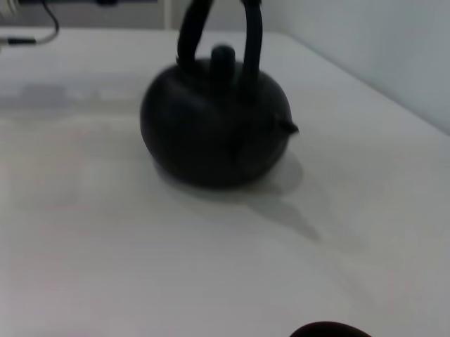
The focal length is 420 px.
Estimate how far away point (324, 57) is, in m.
0.719
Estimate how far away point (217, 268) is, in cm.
28.5
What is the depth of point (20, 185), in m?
0.342
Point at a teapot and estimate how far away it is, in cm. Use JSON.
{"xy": [214, 127], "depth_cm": 31.8}
